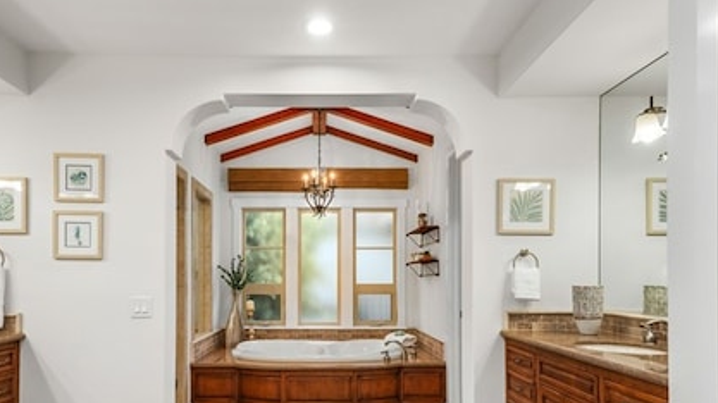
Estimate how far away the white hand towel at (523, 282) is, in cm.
324.6
